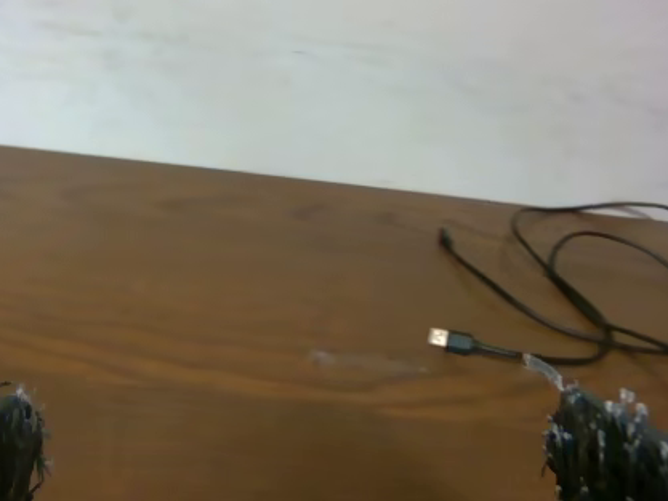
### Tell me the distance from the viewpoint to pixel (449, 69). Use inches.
Somewhere near 22.3 inches.

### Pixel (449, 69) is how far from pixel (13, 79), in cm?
~48.2 centimetres

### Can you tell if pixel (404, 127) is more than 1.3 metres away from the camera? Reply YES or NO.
NO

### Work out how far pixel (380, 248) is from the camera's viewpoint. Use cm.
Roughly 50.6 centimetres from the viewpoint.

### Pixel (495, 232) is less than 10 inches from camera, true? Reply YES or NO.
NO

